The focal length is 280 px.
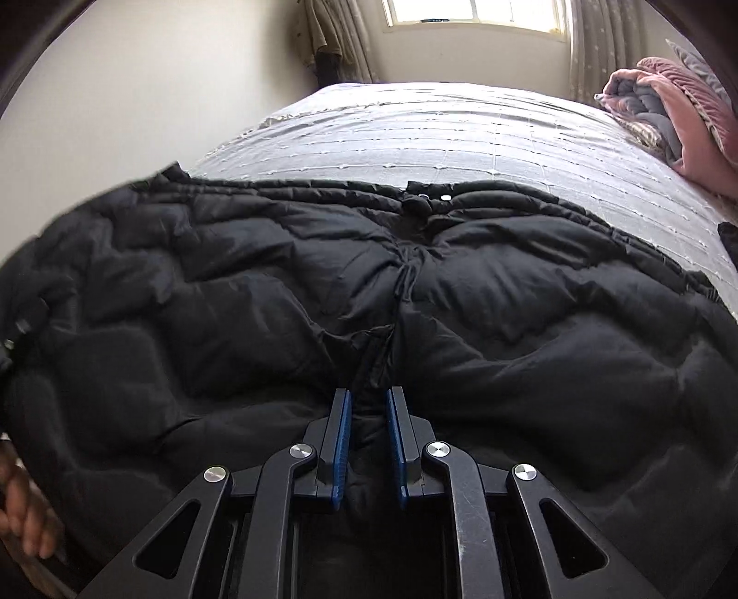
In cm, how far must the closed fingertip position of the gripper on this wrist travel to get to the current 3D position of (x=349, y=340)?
3.2

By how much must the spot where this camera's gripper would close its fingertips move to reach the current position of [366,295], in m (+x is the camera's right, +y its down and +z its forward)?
(-0.003, -0.052, 0.016)

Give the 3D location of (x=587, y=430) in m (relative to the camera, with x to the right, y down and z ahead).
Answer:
(0.096, 0.046, 0.092)

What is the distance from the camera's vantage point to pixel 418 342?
0.13 meters

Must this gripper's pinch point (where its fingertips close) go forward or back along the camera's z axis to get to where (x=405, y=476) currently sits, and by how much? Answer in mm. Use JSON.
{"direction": "back", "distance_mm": 56}

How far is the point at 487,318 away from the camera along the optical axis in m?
0.13

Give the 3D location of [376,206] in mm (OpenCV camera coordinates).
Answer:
(4, -90, 201)

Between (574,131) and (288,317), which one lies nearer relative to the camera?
(288,317)

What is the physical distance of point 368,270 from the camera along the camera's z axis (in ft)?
0.50

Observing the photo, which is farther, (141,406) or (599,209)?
(599,209)

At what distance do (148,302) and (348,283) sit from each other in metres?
0.14

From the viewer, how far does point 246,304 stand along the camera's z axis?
0.14 metres

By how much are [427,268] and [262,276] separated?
0.10m

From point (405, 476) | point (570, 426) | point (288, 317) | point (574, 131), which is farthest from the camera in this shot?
point (574, 131)

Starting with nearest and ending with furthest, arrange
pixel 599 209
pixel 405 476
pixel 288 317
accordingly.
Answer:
1. pixel 405 476
2. pixel 288 317
3. pixel 599 209

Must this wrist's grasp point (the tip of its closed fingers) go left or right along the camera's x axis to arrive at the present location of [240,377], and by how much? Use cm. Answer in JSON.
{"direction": "left", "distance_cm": 6.8}

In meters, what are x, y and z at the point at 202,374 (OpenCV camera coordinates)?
(-0.093, 0.027, 0.136)

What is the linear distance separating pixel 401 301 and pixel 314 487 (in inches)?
3.83

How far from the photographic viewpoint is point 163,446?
0.12m

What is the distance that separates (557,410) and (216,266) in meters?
0.21

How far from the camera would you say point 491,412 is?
0.11m

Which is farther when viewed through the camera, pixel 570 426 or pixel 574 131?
pixel 574 131

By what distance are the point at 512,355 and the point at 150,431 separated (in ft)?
0.64

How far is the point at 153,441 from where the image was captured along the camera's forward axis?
0.11m

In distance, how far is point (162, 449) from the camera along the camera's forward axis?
0.379 ft

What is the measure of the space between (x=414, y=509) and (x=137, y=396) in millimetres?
159

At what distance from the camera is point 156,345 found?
144mm
